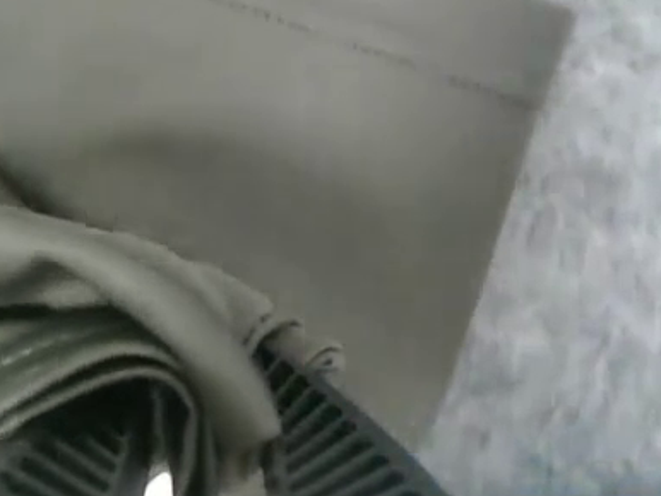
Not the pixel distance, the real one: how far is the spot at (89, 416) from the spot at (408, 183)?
~7.6 centimeters

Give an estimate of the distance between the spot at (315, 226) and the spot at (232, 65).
~3.4 centimeters

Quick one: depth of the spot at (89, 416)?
~10.8 centimeters

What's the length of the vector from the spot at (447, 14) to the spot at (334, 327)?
~6.5 centimeters

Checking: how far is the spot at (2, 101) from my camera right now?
~13.3 centimeters

